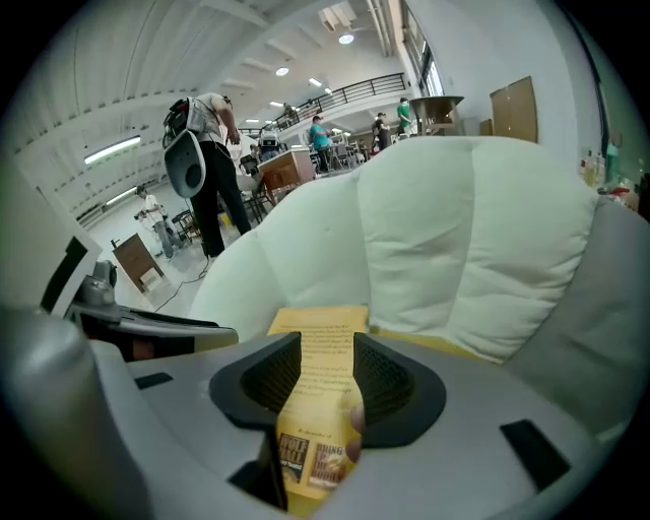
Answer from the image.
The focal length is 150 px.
The z-distance from the camera to the book seen at column 319, row 341 is 191 millimetres.
The range offset of the spot at pixel column 250, row 238 beyond the spot at pixel column 350, row 309 is 100 millimetres.
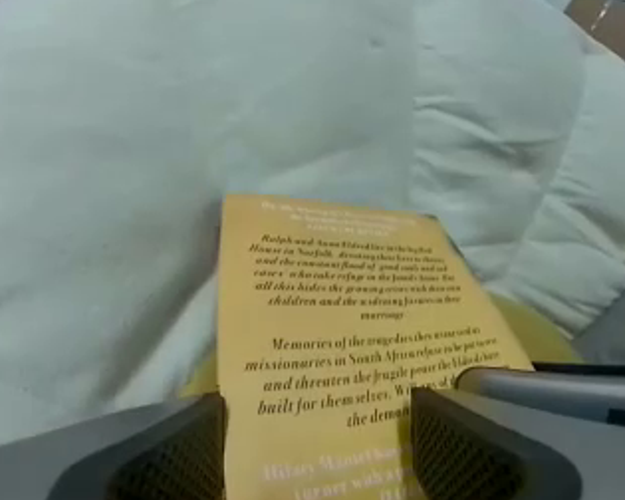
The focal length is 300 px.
The z-distance from the camera to the book seen at column 354, row 332 is 134 millimetres.
The range offset of the spot at pixel column 453, row 221 beyond the spot at pixel column 385, row 262 is 95 millimetres.
